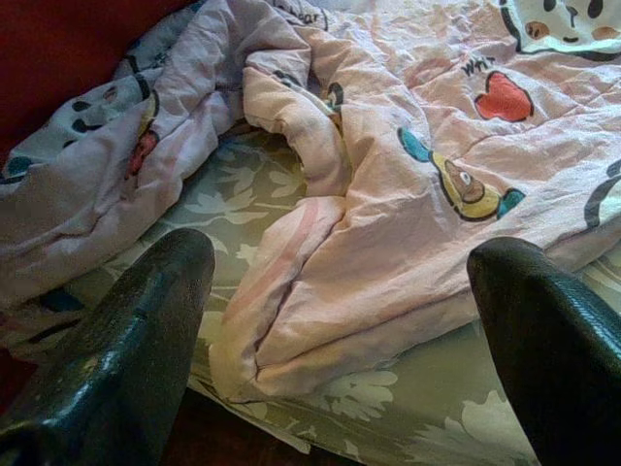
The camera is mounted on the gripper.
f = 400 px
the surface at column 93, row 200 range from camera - 16 in
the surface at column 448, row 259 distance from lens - 12 in
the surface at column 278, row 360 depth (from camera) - 11 in
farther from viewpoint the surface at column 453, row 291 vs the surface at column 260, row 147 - The surface at column 260, row 147
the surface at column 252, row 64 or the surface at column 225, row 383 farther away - The surface at column 252, row 64
